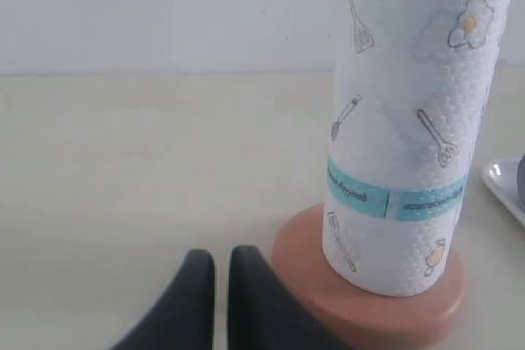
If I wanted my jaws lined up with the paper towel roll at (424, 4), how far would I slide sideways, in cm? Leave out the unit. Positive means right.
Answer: 7.9
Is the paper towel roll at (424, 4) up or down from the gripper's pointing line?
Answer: up
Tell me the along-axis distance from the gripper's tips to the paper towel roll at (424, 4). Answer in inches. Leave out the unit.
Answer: 4.6
